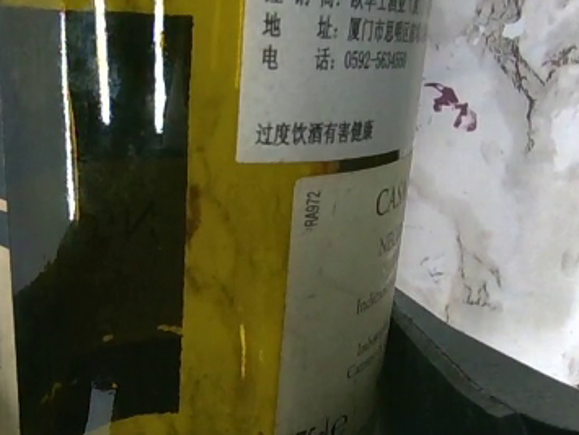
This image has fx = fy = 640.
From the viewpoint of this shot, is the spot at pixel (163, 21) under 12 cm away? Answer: Yes.
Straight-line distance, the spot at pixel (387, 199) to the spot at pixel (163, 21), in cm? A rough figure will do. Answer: Around 4 cm.
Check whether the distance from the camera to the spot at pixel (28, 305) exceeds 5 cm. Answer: Yes.
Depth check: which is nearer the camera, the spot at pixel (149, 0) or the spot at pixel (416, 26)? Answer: The spot at pixel (149, 0).
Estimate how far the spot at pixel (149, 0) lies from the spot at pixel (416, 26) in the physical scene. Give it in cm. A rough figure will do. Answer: Around 4 cm.
